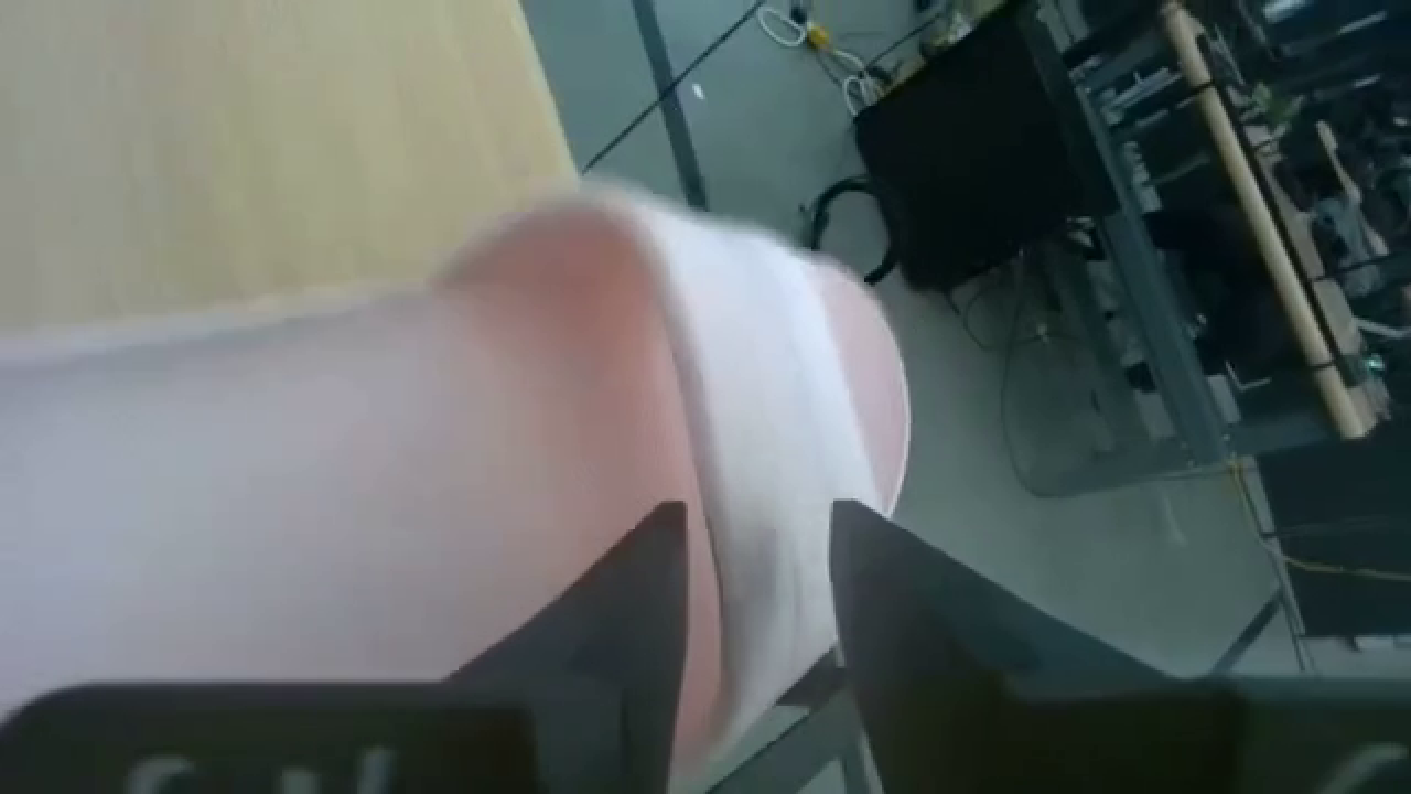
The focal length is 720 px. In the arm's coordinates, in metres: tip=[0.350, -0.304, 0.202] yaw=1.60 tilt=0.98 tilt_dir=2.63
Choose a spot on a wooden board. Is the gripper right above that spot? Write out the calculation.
Wooden board: pixel (261, 146)
Spot straight below the gripper: (730, 538)
Gap right in the image ≈ -0.084 m
Gap up in the image ≈ 0.181 m
Image right, in the arm's axes = (cos(yaw), sin(yaw)) = (cos(1.60), sin(1.60)) = (-0.029, 1.000)
Image up, in the arm's axes = (-sin(yaw), cos(yaw)) = (-1.000, -0.029)
Move = gap right × image right + gap up × image up = -0.084 × (-0.029, 1.000) + 0.181 × (-1.000, -0.029) = (-0.179, -0.089) m
Target = tip + move = (0.350, -0.304) + (-0.179, -0.089) = (0.171, -0.393) m
Length of the move = √((-0.179)² + (-0.089)²) = 0.200 m
Lined up (within 0.02 m)? 0.200 ≥ 0.02, so no
